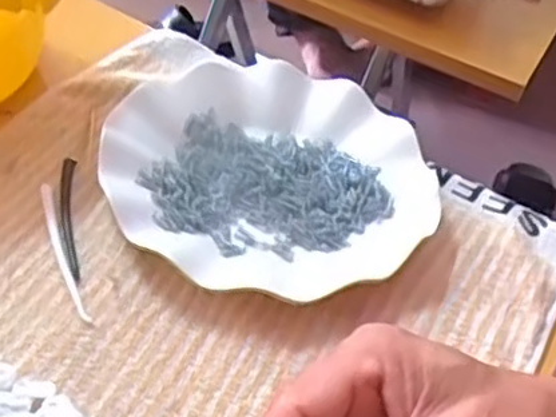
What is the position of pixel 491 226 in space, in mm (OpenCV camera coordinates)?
(123, 10, 466)

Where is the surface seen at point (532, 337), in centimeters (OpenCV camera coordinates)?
(13.1, 6.6, 41.4)

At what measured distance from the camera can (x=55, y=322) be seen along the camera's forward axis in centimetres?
37.8

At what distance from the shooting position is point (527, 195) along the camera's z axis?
1240 mm

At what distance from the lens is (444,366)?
11.51 inches

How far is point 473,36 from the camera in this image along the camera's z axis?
0.640 metres

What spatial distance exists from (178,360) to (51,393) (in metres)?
0.061

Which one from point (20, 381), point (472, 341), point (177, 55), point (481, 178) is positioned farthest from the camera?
point (481, 178)

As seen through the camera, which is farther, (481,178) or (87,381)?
(481,178)

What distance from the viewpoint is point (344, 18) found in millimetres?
631

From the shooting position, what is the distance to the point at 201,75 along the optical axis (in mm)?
489

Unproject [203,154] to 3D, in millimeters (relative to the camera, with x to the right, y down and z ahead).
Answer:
(-44, -32, 464)

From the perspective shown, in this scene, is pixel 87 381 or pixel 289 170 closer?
pixel 87 381

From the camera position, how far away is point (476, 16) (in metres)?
0.663

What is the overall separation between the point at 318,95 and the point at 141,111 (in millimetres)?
116

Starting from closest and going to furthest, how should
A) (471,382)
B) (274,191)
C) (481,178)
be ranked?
1. (471,382)
2. (274,191)
3. (481,178)

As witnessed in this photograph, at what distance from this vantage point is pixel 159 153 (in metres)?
0.457

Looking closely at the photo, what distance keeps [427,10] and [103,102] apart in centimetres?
28.0

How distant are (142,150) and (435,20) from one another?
295mm

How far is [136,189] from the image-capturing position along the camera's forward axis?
427 millimetres

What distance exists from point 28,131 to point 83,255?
103 millimetres

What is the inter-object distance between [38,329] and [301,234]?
5.77 inches
